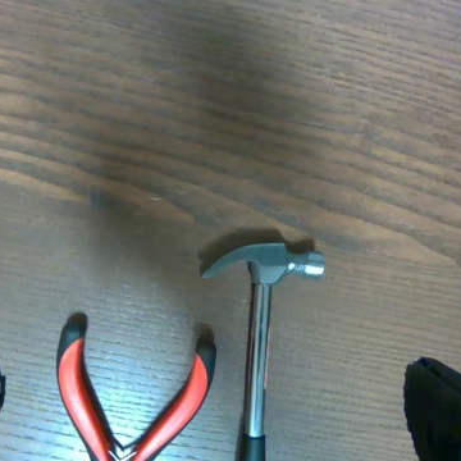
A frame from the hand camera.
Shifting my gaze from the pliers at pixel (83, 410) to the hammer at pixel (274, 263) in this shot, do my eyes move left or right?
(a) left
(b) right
(b) right
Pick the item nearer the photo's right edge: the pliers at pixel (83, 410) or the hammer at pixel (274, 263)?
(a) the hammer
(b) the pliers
(a) the hammer
